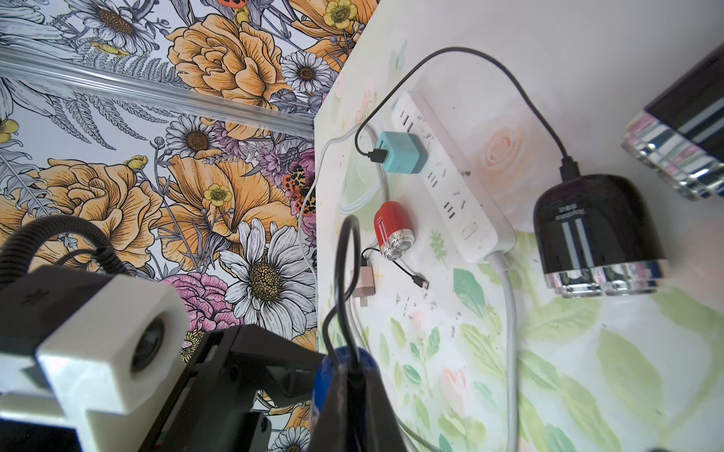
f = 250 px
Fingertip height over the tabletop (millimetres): 178
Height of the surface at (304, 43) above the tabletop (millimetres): 80
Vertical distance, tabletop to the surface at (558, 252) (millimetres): 31
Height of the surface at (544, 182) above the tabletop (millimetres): 0
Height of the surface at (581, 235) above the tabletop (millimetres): 31
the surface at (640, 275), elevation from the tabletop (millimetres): 28
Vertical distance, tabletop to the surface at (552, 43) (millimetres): 0
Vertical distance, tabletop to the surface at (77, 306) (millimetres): 264
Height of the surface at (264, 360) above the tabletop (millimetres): 202
